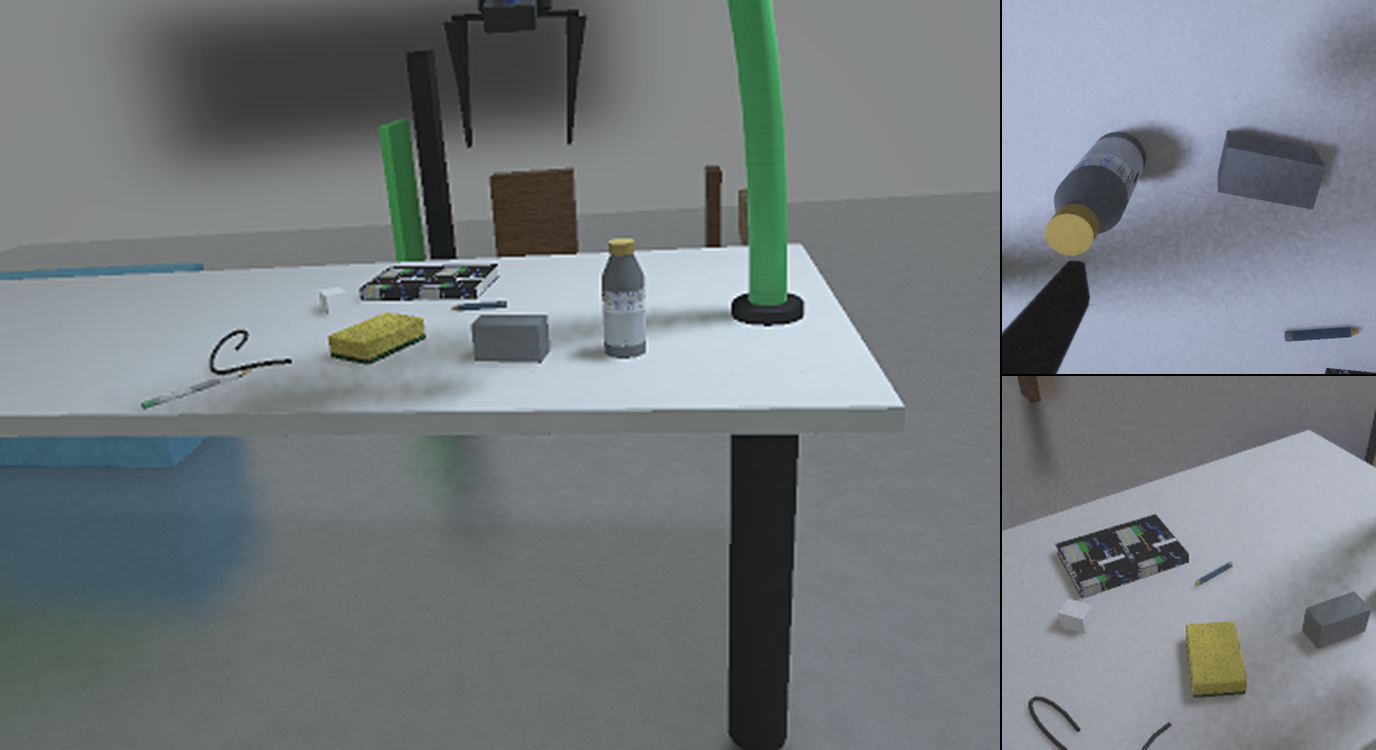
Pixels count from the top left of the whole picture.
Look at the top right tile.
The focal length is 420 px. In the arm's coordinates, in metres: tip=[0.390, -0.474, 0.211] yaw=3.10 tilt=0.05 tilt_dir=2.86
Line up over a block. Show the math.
Block: at (1270, 170)
Going straight down, the gripper lands at: (1229, 96)
Offset right in the picture ≈ 0.031 m
Offset up in the picture ≈ -0.054 m
Picture right, in the arm's axes = (cos(yaw), sin(yaw)) = (cos(3.10), sin(3.10)) = (-0.999, 0.042)
Picture up, in the arm's axes = (-sin(yaw), cos(yaw)) = (-0.042, -0.999)
Move = offset right × picture right + offset up × picture up = 0.031 × (-0.999, 0.042) + (-0.054) × (-0.042, -0.999) = (-0.029, 0.055) m
Goal = tip + move = (0.390, -0.474) + (-0.029, 0.055) = (0.361, -0.419) m
Length of the move = √((-0.029)² + 0.055²) = 0.062 m
Lined up before moving (within 0.02 m)? 0.062 ≥ 0.02, so no
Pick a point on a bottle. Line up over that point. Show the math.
Bottle: at (1095, 193)
Going straight down, the gripper lands at: (1229, 96)
Offset right in the picture ≈ -0.095 m
Offset up in the picture ≈ -0.040 m
Picture right, in the arm's axes = (cos(yaw), sin(yaw)) = (cos(3.10), sin(3.10)) = (-0.999, 0.042)
Picture up, in the arm's axes = (-sin(yaw), cos(yaw)) = (-0.042, -0.999)
Move = offset right × picture right + offset up × picture up = -0.095 × (-0.999, 0.042) + (-0.040) × (-0.042, -0.999) = (0.097, 0.036) m
Goal = tip + move = (0.390, -0.474) + (0.097, 0.036) = (0.487, -0.438) m
Length of the move = √(0.097² + 0.036²) = 0.103 m
Lined up before moving (within 0.02 m)? 0.103 ≥ 0.02, so no
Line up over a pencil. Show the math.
Pencil: at (1320, 334)
Going straight down, the gripper lands at: (1229, 96)
Offset right in the picture ≈ 0.093 m
Offset up in the picture ≈ -0.266 m
Picture right, in the arm's axes = (cos(yaw), sin(yaw)) = (cos(3.10), sin(3.10)) = (-0.999, 0.042)
Picture up, in the arm's axes = (-sin(yaw), cos(yaw)) = (-0.042, -0.999)
Move = offset right × picture right + offset up × picture up = 0.093 × (-0.999, 0.042) + (-0.266) × (-0.042, -0.999) = (-0.082, 0.270) m
Goal = tip + move = (0.390, -0.474) + (-0.082, 0.270) = (0.308, -0.204) m
Length of the move = √((-0.082)² + 0.270²) = 0.282 m
Lined up before moving (within 0.02 m)? 0.282 ≥ 0.02, so no
